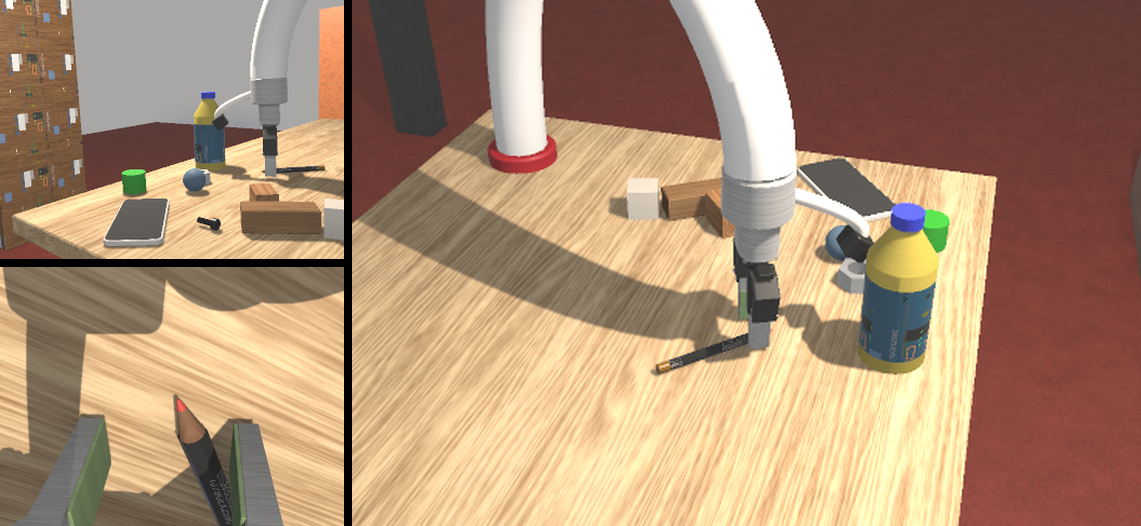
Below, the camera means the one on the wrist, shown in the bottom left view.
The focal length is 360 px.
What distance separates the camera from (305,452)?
0.423 ft

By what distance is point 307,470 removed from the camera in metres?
0.134

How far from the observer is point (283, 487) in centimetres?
14.1

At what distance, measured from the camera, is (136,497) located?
0.151m

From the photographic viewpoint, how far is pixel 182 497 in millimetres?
149

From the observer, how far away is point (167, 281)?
0.309 feet

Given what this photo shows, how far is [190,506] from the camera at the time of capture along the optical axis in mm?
152

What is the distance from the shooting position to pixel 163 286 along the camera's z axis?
95 mm
